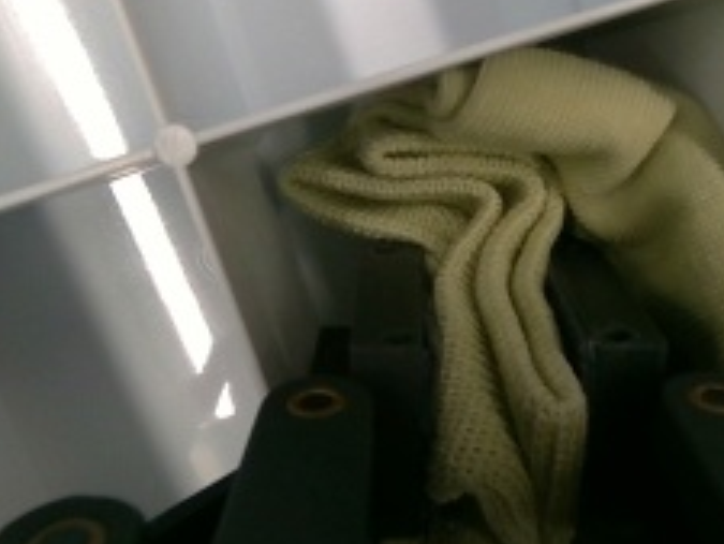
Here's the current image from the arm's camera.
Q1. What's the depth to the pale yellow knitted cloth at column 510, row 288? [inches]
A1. 3.1

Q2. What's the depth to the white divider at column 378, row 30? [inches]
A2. 4.5

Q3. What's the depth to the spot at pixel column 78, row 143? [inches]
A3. 4.6

